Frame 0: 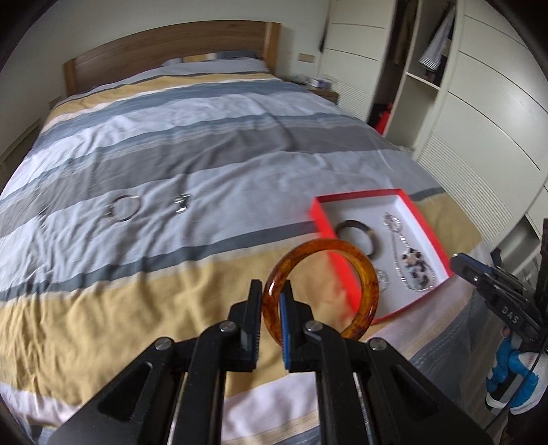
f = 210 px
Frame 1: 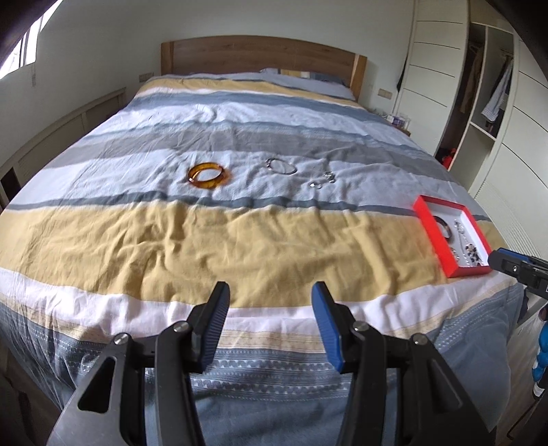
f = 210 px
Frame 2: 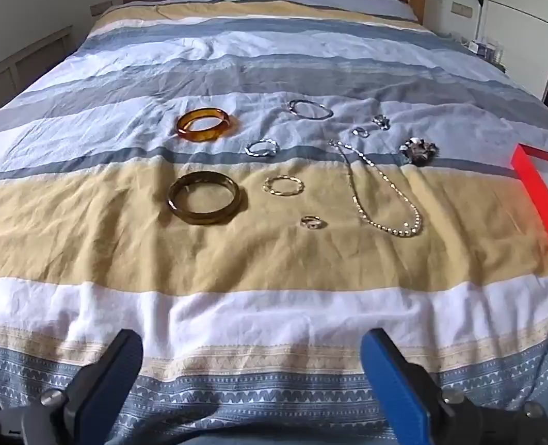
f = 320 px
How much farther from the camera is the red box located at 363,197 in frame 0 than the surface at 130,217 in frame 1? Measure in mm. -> 64
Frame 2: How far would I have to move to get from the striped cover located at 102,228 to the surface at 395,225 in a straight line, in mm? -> 287
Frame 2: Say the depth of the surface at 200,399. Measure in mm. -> 177
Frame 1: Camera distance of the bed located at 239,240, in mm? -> 292
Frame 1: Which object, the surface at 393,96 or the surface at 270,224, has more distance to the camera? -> surface at 393,96
